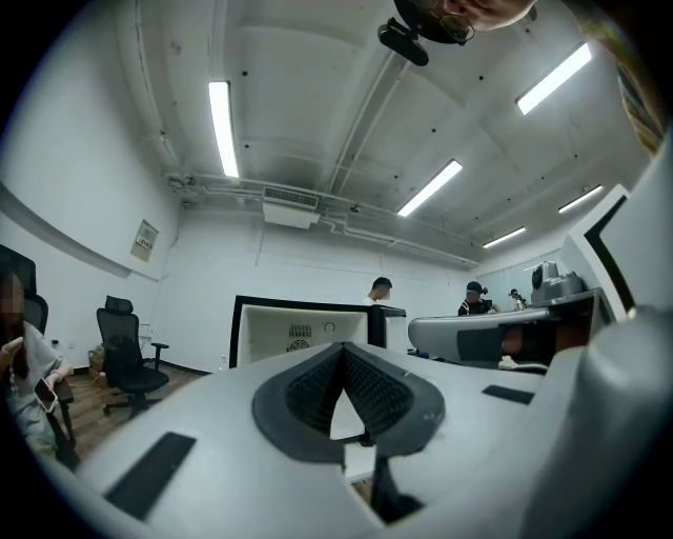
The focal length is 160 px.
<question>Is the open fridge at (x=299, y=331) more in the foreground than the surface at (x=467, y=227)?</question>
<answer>Yes.</answer>
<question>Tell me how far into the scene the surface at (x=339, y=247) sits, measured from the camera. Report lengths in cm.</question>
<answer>Approximately 322.5 centimeters.</answer>
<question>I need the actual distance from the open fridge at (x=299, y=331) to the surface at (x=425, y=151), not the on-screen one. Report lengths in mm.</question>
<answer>Approximately 2912 millimeters.</answer>
